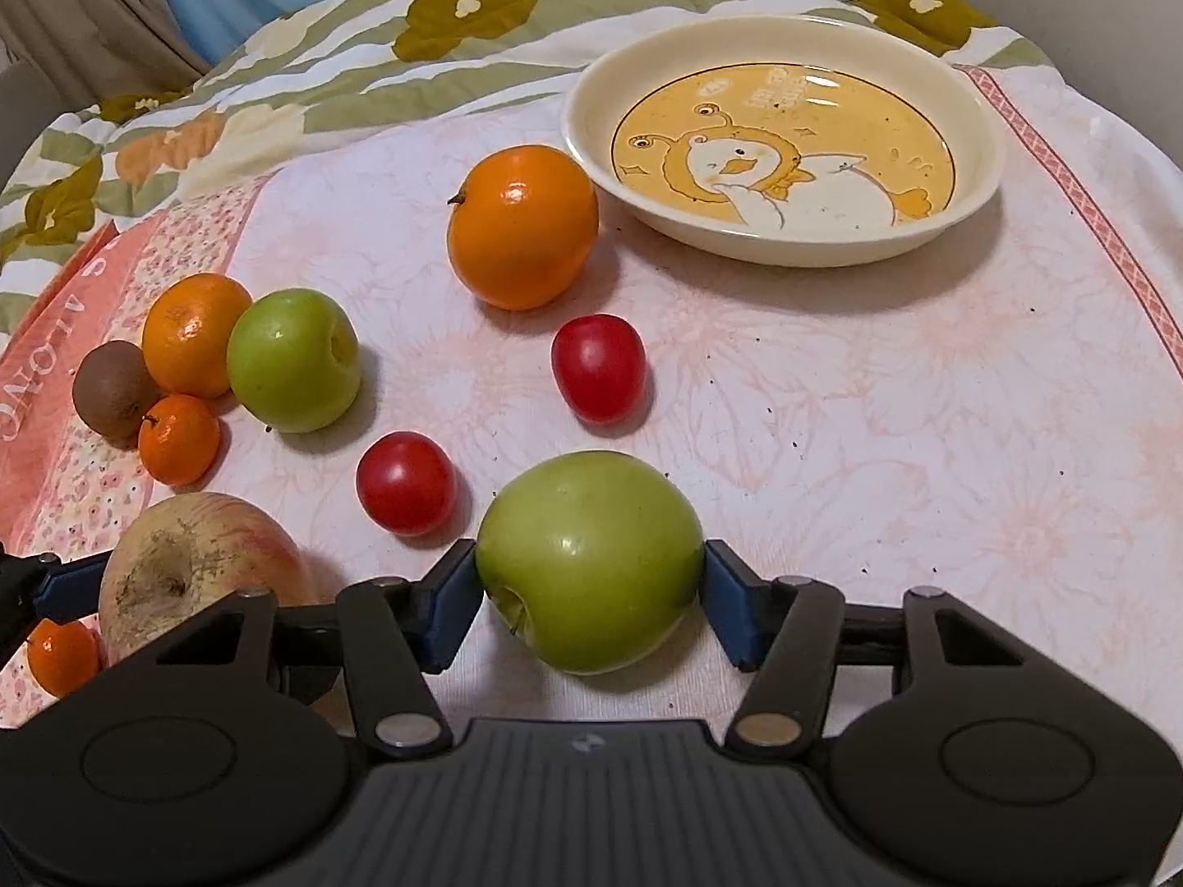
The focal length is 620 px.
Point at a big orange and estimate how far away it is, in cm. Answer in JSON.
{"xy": [523, 227], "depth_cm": 19.9}
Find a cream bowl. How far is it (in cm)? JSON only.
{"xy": [783, 248], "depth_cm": 19.1}
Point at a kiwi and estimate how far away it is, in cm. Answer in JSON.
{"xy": [112, 390], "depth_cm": 22.9}
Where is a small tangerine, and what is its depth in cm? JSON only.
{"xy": [178, 441], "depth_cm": 20.9}
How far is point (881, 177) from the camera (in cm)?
23.4
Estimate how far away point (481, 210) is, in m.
0.20
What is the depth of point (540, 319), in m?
0.23
